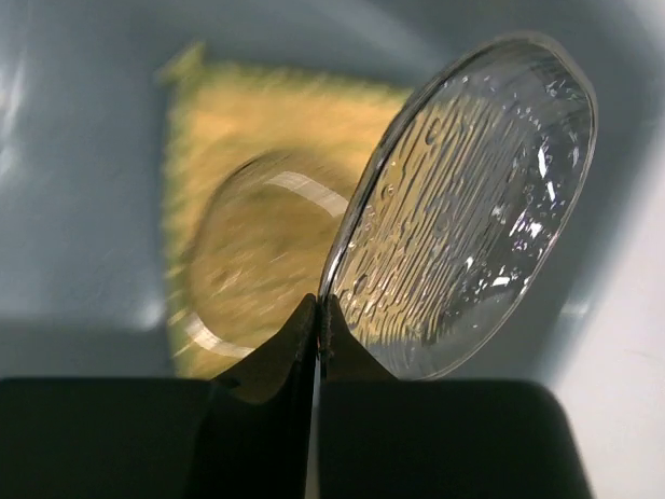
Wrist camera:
How far off is the mat at (251, 108) from point (94, 287), in metres? Tell me briefly.
Approximately 0.146 meters.
For this photo, is point (209, 222) or point (648, 334) closer to the camera? Answer in a sentence.
Point (209, 222) sits closer.
how far apart point (100, 169) and point (648, 334)
(in metres) Answer in a sentence.
It's about 0.666 meters.
Checking: how far is the mat at (251, 108) from my camera right now, in metres? Tell me briefly.
Roughly 0.263 meters from the viewpoint.
Estimate the distance between the camera and point (594, 205). (in metres) Tell me briefly.
Around 0.585 meters.
